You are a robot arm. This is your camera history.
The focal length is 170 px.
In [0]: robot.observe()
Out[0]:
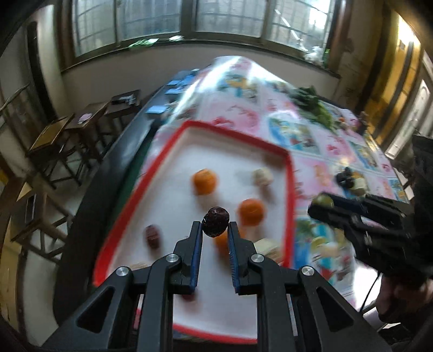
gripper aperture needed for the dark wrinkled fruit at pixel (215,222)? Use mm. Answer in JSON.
{"answer_mm": 18}
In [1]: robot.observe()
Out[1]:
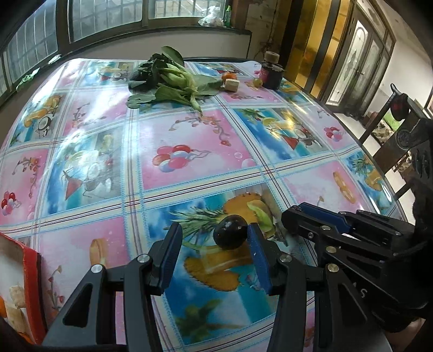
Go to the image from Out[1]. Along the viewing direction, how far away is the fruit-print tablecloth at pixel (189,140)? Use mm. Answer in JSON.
{"answer_mm": 200}
